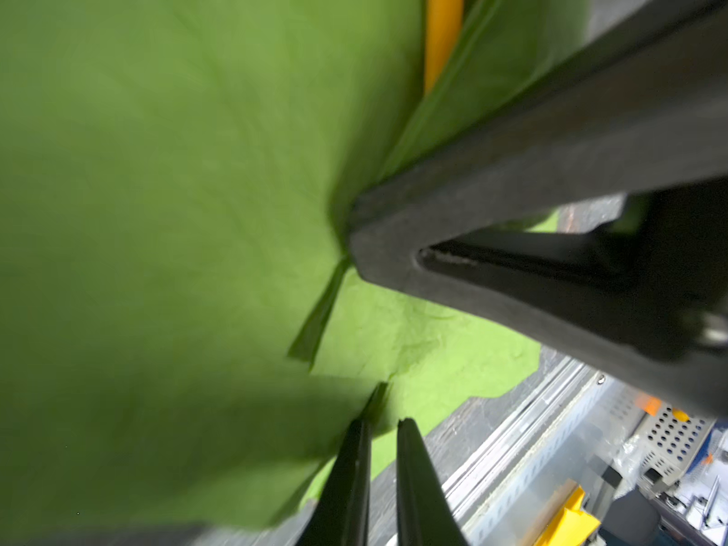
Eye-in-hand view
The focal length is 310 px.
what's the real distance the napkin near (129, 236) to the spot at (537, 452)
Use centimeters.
It comes to 29.5 centimeters.
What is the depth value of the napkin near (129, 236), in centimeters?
The depth is 4.8 centimeters.
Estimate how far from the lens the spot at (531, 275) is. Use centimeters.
It's about 6.4 centimeters away.
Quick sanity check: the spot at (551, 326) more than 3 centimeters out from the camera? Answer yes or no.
Yes.
